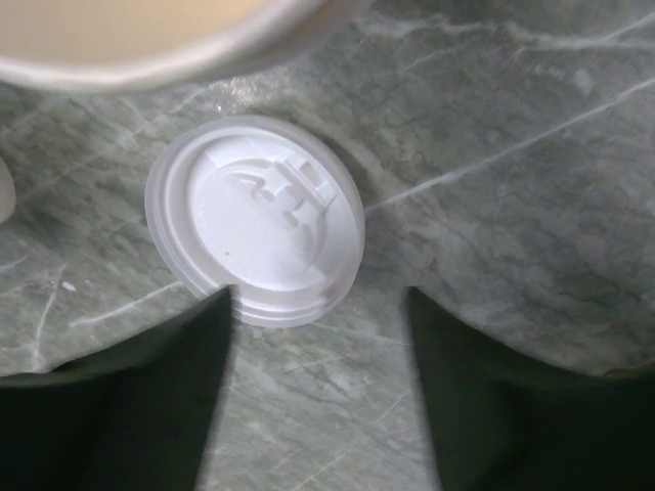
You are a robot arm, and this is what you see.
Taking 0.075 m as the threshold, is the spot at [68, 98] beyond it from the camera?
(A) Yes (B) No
A

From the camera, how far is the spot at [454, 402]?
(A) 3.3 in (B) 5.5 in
A

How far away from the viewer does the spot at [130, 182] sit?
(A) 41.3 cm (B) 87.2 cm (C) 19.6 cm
C

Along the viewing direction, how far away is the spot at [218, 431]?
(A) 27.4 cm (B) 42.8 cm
A

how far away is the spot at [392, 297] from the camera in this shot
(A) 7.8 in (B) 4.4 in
A

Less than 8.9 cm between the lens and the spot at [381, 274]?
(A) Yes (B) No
B

